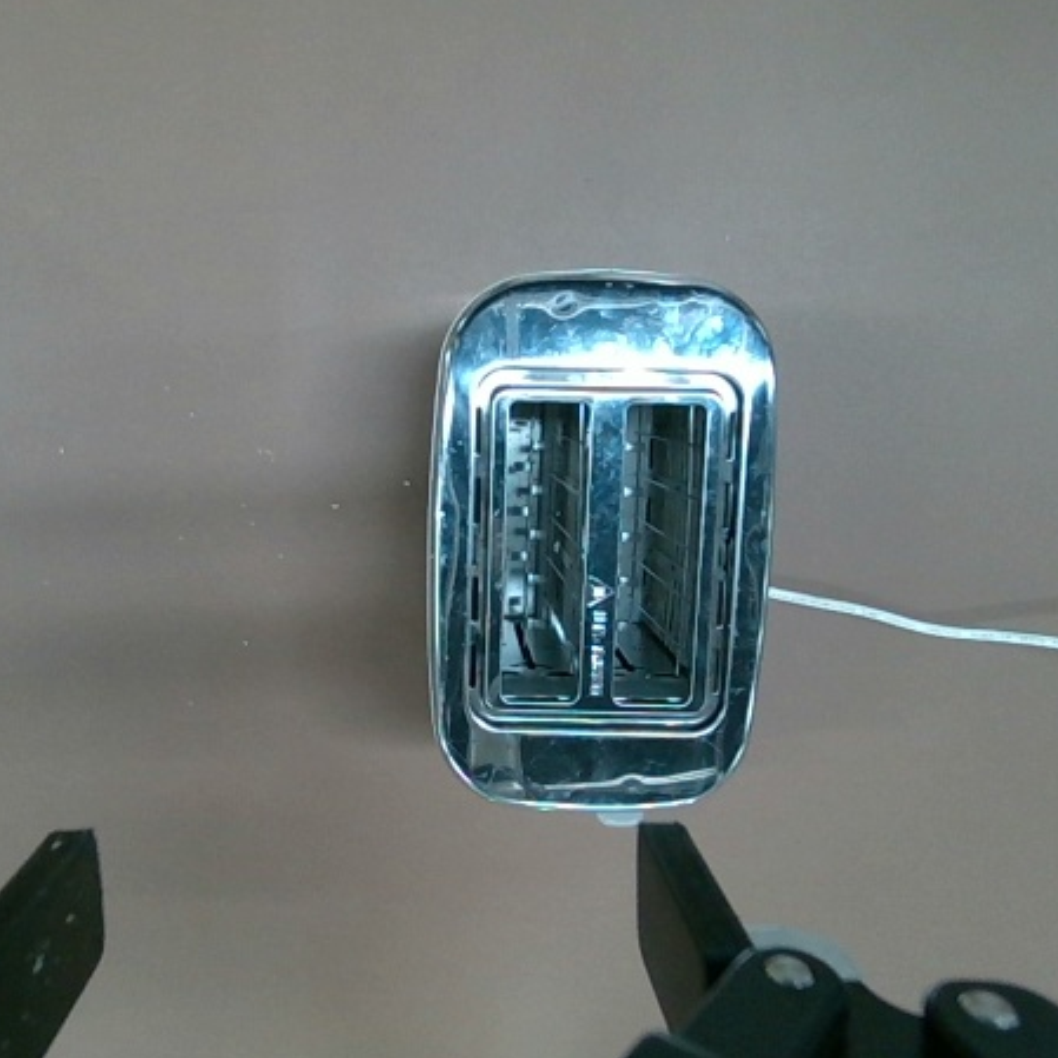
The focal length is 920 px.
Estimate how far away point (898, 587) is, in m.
0.589
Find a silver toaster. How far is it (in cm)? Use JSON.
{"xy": [602, 566], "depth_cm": 41.4}
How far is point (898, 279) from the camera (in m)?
0.566
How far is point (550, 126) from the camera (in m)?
0.559
